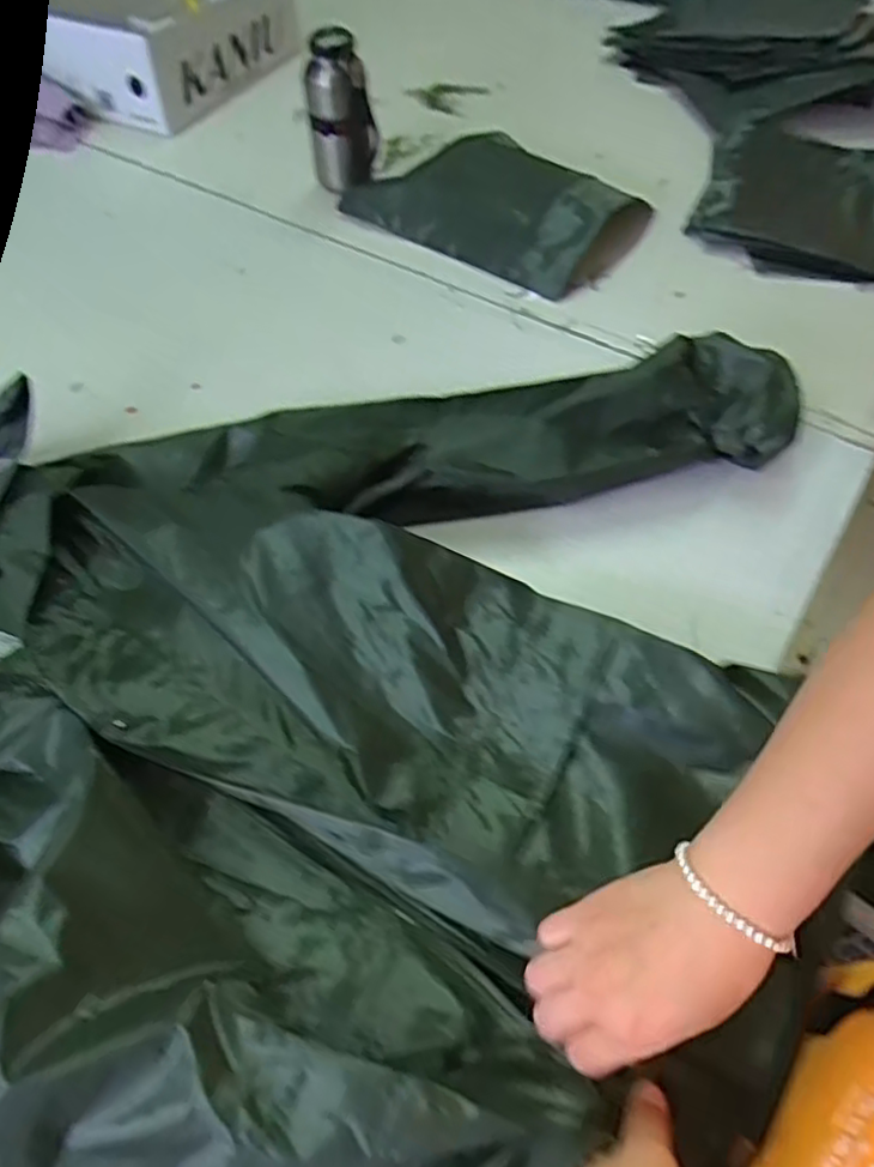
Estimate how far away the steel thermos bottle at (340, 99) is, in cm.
90.8
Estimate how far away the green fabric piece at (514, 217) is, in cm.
90.0
